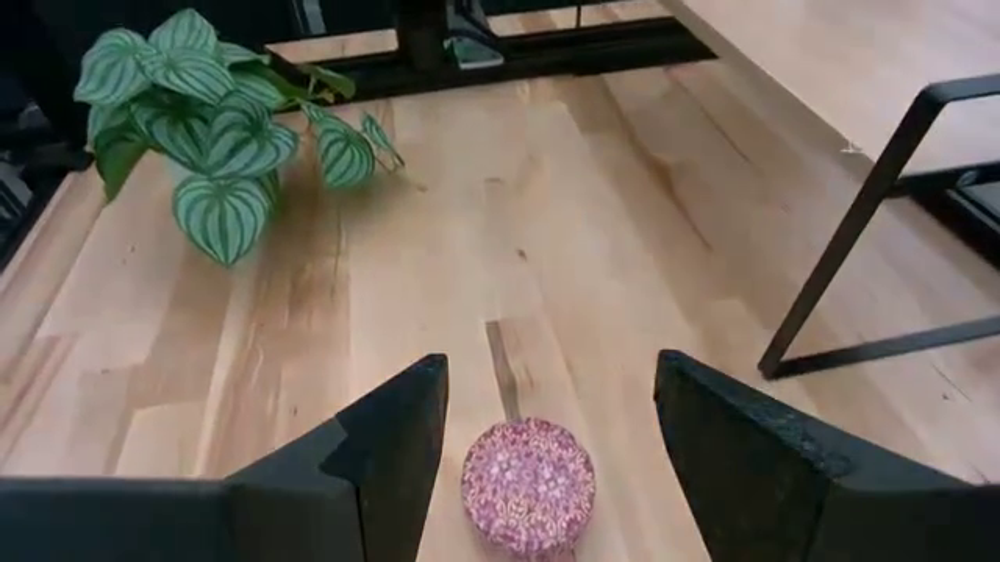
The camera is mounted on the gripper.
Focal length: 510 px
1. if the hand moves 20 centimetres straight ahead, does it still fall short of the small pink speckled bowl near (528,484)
no
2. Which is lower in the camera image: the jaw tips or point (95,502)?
point (95,502)
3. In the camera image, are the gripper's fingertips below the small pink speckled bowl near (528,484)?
no
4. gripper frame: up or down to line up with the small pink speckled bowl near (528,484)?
down
